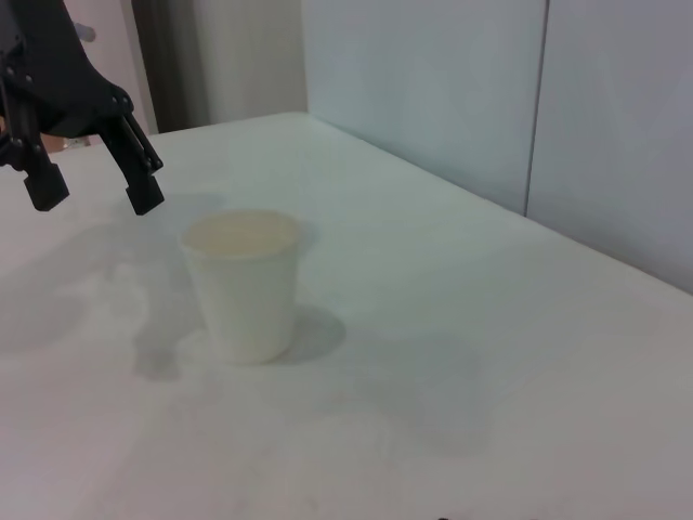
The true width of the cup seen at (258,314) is 6.0 centimeters.
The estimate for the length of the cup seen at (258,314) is 10.1 centimeters.
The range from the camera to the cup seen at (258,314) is 39.7 centimeters.
